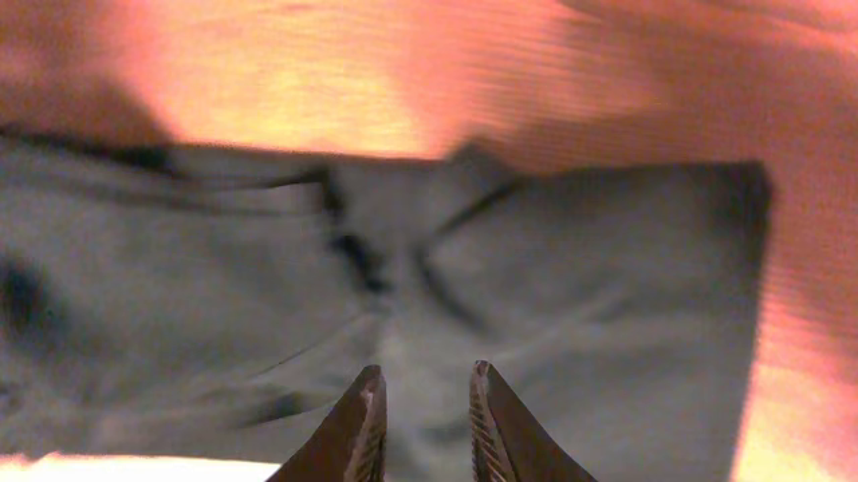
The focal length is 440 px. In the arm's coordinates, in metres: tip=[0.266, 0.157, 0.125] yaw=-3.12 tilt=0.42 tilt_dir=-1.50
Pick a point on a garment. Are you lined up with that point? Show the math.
Garment: pixel (248, 281)
Where the gripper would land: (431, 303)
Offset right in the picture ≈ -0.099 m
Offset up in the picture ≈ 0.010 m
Picture right, in the arm's axes = (cos(yaw), sin(yaw)) = (cos(-3.12), sin(-3.12)) = (-1.000, -0.022)
Picture up, in the arm's axes = (-sin(yaw), cos(yaw)) = (0.022, -1.000)
Move = offset right × picture right + offset up × picture up = -0.099 × (-1.000, -0.022) + 0.010 × (0.022, -1.000) = (0.099, -0.008) m
Target = tip + move = (0.266, 0.157) + (0.099, -0.008) = (0.365, 0.149) m
Length of the move = √(0.099² + (-0.008)²) = 0.099 m
Lined up (within 0.02 m)? 0.099 ≥ 0.02, so no
